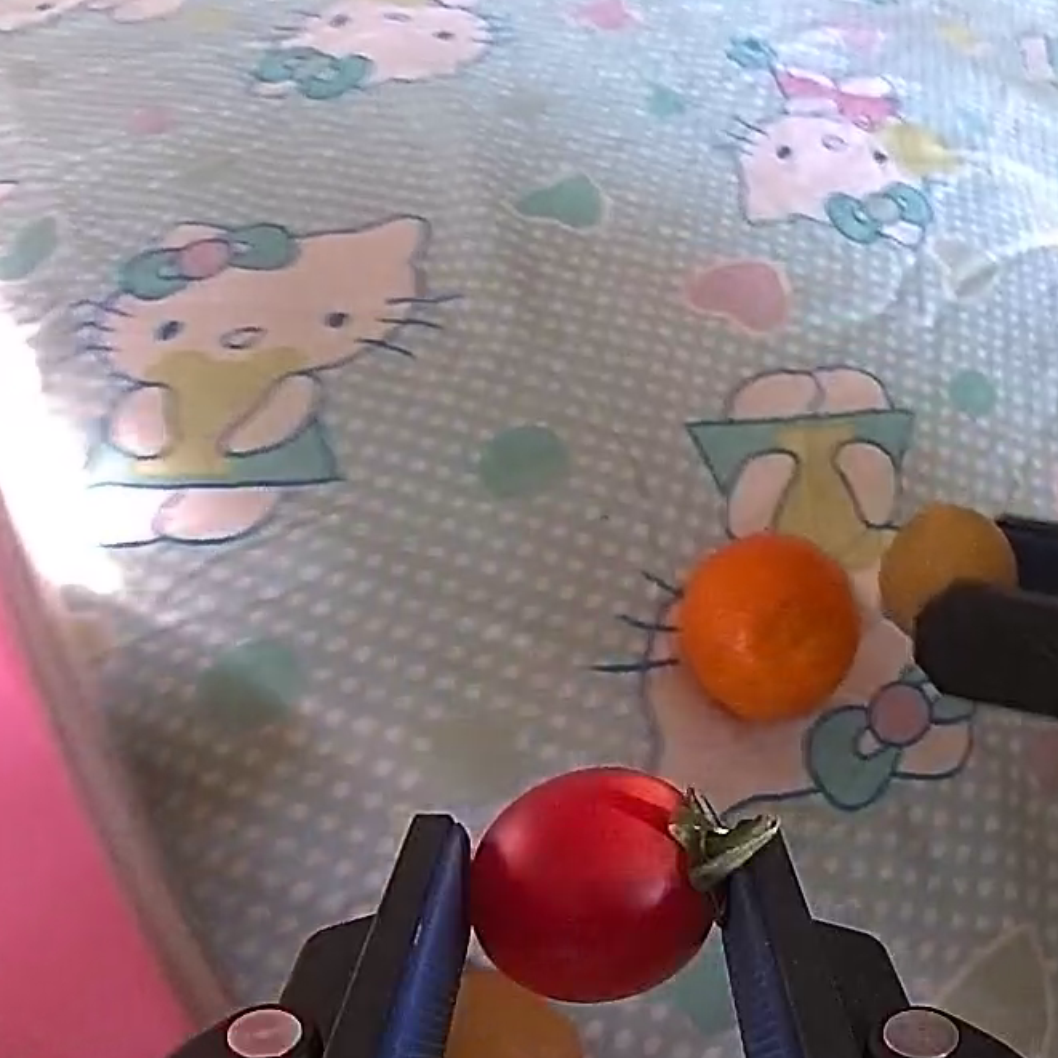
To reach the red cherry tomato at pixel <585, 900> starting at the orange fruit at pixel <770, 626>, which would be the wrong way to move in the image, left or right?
right
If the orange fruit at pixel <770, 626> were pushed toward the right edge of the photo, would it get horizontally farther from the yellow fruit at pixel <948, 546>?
no
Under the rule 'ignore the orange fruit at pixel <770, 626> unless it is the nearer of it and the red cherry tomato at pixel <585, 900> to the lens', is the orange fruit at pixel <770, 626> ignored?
yes
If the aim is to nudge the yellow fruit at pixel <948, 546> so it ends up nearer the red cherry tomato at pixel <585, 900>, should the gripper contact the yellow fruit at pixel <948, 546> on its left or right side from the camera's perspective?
right
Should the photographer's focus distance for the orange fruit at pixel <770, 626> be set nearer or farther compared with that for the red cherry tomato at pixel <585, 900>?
farther
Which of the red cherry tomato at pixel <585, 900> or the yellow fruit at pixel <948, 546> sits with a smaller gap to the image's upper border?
the yellow fruit
